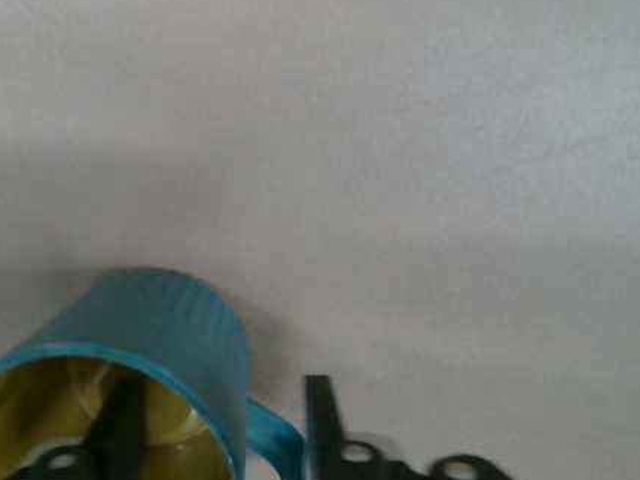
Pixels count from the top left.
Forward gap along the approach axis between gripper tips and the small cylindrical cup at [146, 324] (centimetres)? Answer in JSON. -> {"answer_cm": 0.6}
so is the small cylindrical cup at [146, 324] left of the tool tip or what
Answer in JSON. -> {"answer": true}
